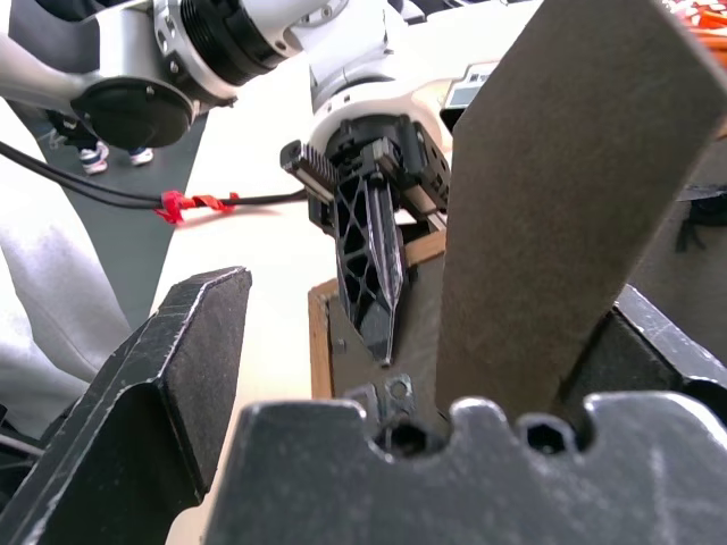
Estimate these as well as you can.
Depth reading at the point at 419,296? No need to be exact.
Around 17 centimetres.
Of the point at 76,85 and the point at 398,140, which one is farther from the camera?
The point at 76,85.
Along the viewing direction, how far away is the point at 657,378? No need to be exact.
Around 6 centimetres.
what is distance of the point at 400,25 to the camera
No need to be exact.
Around 22 centimetres.
What distance is the point at 307,189 from the camera at? No need to be exact.
Around 18 centimetres.
Let me know the depth of the point at 53,24. No need to be exact.
Around 24 centimetres.
